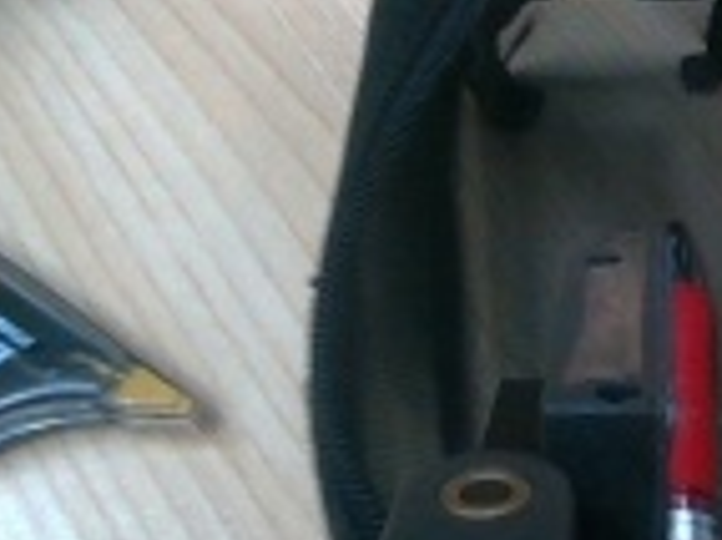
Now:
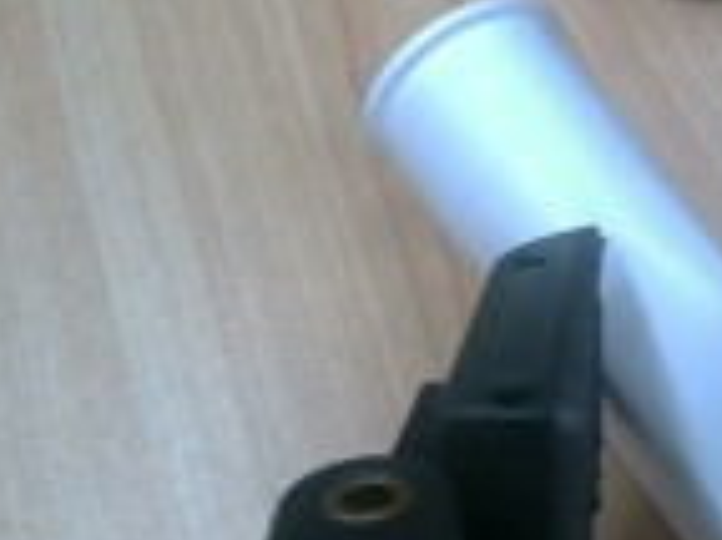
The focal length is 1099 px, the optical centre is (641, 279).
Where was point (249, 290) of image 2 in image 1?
out of view
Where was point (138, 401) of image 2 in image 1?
out of view
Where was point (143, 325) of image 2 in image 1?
out of view
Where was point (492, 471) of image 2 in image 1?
on the gripper
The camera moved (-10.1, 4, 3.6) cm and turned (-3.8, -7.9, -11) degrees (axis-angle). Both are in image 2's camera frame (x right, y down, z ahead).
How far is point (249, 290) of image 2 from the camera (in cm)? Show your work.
In image 1: out of view, so can't triangulate
Depth: about 13.3 cm
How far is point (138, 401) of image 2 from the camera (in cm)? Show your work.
In image 1: out of view, so can't triangulate
Depth: about 12.6 cm
